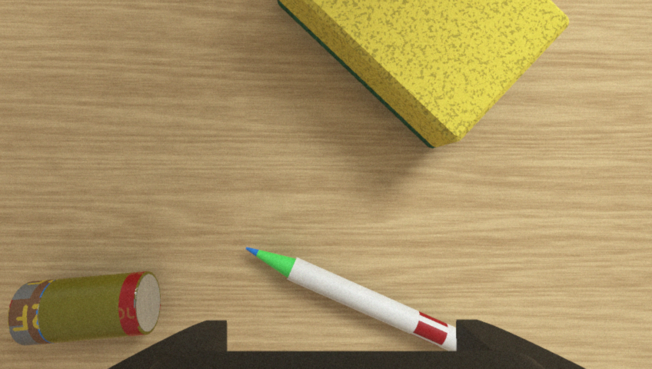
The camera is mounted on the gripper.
Tell me if the pen at (361, 299) is beyond 0.4 metres from the camera. Reply YES or NO. NO
From the camera, how far is the sponge at (433, 53) in m? Leave out the unit. 0.150
Looking at this photo, is the battery at (84, 308) farther from the camera than the spot at (111, 223)? Reply YES or NO. NO
Distance from the sponge at (433, 53) to the pen at (361, 299) in m? Leave out the unit. 0.104
What distance separates the spot at (407, 225) from the camera in m? Leave out the unit. 0.187
I want to know how far the spot at (444, 218) is from the camera. Report lengths in m. Leave out the unit. 0.187
I want to know how far the spot at (635, 207) is from the camera. Report lengths in m. Leave out the unit. 0.187
